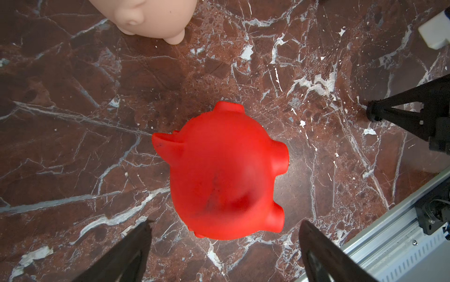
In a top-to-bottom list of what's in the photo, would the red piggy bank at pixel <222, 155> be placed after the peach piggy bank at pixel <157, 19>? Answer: yes
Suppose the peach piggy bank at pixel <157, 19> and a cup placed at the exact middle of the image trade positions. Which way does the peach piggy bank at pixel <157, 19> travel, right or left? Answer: right
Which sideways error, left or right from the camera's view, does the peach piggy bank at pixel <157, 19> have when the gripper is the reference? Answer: left
